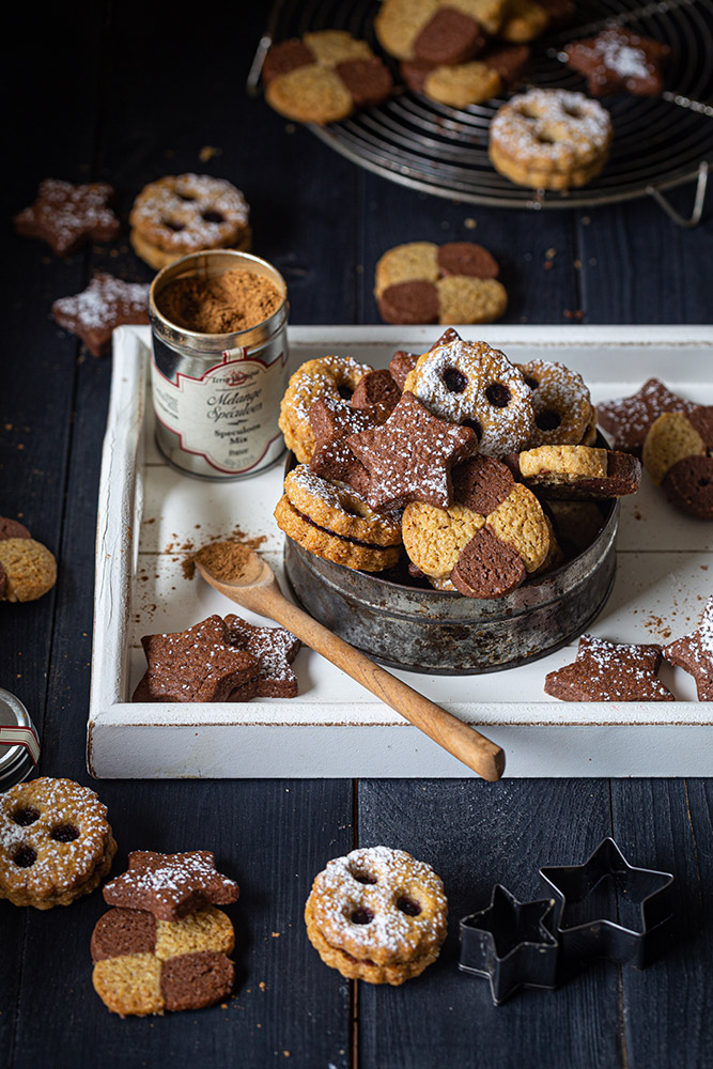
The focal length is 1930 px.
* **distance camera to the spice tin at (219, 380):** 78.3cm.
* **depth of the surface at (330, 829):** 73.2cm.
* **the wooden spoon depth value:** 72.7cm.
* **the shortbread cookie at (377, 915) distance from lens:** 68.1cm.
* **the star-shaped cookie at (170, 884) camera range:** 69.2cm.
